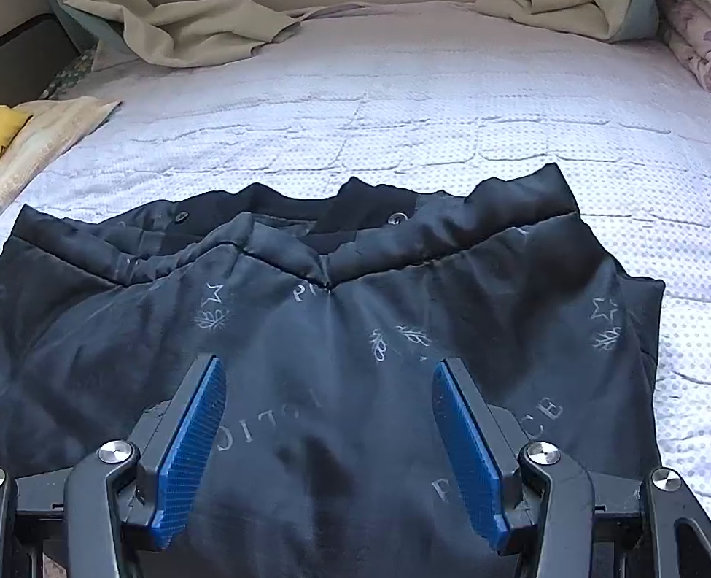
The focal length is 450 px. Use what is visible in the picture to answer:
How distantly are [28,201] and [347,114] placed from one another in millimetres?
515

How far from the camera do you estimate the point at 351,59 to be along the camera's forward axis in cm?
62.4

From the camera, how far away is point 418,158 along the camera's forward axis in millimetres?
429

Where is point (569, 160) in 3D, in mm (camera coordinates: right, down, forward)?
(201, -114, 373)

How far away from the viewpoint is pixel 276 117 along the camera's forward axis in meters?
0.54

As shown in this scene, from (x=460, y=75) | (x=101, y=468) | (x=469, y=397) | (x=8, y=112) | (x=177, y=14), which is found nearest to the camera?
(x=101, y=468)

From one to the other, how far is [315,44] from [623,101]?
1.681 feet

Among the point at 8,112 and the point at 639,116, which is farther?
the point at 8,112

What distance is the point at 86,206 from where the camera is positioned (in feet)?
1.66

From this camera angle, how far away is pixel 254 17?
74.4 centimetres

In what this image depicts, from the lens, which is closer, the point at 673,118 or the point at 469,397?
the point at 469,397

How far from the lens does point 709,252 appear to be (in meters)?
0.27

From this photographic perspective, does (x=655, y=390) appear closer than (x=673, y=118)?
Yes

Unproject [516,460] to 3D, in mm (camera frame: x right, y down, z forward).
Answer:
(31, 33, 79)

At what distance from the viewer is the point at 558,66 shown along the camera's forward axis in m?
0.51

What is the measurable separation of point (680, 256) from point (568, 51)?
0.41 metres

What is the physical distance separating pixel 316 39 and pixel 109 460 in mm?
795

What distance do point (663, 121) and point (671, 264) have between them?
0.23 m

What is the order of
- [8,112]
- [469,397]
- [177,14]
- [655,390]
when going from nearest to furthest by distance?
[469,397] < [655,390] < [8,112] < [177,14]

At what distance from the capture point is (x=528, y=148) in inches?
15.64

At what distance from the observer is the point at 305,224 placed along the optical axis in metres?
0.37

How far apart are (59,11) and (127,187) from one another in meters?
0.86

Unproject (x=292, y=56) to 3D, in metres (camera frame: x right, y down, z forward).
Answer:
(-0.101, -0.386, 0.673)
